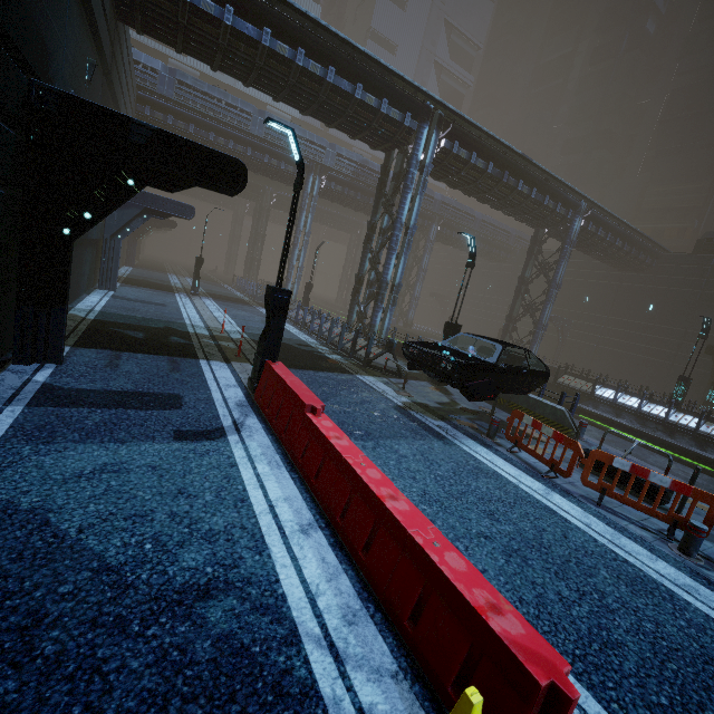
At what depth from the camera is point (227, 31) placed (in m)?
12.6

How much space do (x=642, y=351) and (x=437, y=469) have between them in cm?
3386

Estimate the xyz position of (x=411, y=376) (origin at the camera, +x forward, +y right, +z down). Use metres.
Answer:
(14.48, 2.20, 0.79)

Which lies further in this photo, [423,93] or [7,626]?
[423,93]

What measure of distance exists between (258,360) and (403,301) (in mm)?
33997

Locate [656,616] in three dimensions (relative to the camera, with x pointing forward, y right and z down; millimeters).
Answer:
(4242, 3559, 3082)

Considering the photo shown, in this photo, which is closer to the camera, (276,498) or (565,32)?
(276,498)

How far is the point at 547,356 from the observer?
3853 centimetres

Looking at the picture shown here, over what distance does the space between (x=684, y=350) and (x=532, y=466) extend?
3065 cm

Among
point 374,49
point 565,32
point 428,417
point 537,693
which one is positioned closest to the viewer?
point 537,693

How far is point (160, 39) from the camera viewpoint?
44.5ft

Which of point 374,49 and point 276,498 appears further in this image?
point 374,49

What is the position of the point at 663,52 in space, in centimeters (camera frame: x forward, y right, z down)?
(4550, 3903, -3875)

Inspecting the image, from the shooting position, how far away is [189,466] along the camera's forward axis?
4.93 m

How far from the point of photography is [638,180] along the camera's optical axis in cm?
4625

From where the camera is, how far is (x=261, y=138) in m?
27.0

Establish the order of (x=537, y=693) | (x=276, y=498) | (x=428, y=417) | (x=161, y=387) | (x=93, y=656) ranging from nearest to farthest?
(x=537, y=693) → (x=93, y=656) → (x=276, y=498) → (x=161, y=387) → (x=428, y=417)

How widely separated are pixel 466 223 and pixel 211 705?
41460 mm

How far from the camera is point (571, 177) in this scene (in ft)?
164

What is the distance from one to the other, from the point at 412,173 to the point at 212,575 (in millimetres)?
18435

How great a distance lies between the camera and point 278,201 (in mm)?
43219

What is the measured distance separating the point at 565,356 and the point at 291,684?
40803mm

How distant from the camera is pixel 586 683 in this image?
319 cm
